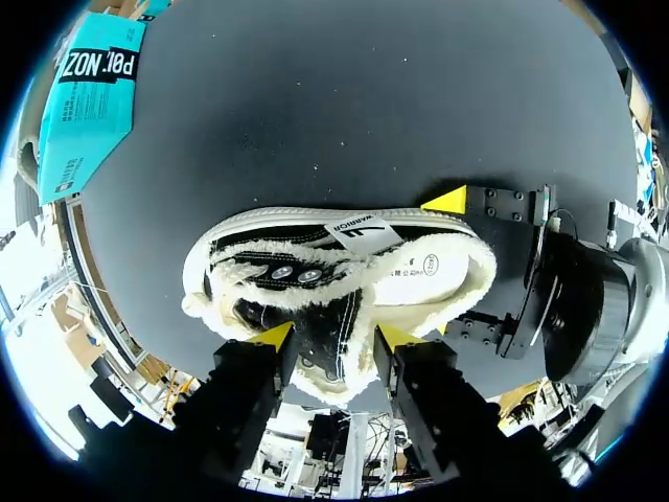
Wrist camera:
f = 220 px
- Let me check the distance from the surface at 263,346 to the fleecy tongue @ 341,309. [inches]
- Approx. 1.5 in.
- Compare the surface at 191,93 with the fleecy tongue @ 341,309: which one is closer to the camera?
- The fleecy tongue @ 341,309.
- Between the surface at 443,267 and the surface at 224,310, which is at greater depth?
- The surface at 443,267.
- How far off is the surface at 397,243 from whoever took this picture (inches)?
- Approx. 4.5 in.
- What's the camera depth reading for the surface at 399,335 (inches)?
- Approx. 3.5 in.
- What's the distance to the surface at 263,346 from the camera position (inches)?
- Approx. 3.3 in.
- The surface at 338,200 is less than 3 in from camera, true?
- No.
